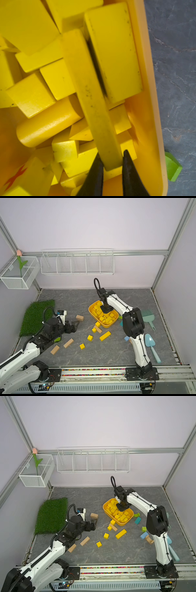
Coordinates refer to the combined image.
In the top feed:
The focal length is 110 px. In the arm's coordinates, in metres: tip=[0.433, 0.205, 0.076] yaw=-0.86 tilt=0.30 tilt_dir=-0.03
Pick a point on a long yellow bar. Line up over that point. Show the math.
Long yellow bar: at (89, 95)
Where the gripper would land: (102, 123)
Gap right in the image: about -0.017 m
Gap up in the image: about 0.055 m
Image right, in the arm's axes = (cos(yaw), sin(yaw)) = (cos(-0.86), sin(-0.86)) = (0.652, -0.758)
Image up, in the arm's axes = (-sin(yaw), cos(yaw)) = (0.758, 0.652)
Move = gap right * image right + gap up * image up = -0.017 * (0.652, -0.758) + 0.055 * (0.758, 0.652) = (0.031, 0.049) m
New position = tip + move = (0.433, 0.205) + (0.031, 0.049) = (0.464, 0.254) m
Length of the move = sqrt(0.031^2 + 0.049^2) = 0.058 m
Already lined up (within 0.02 m)? 0.058 >= 0.02, so no
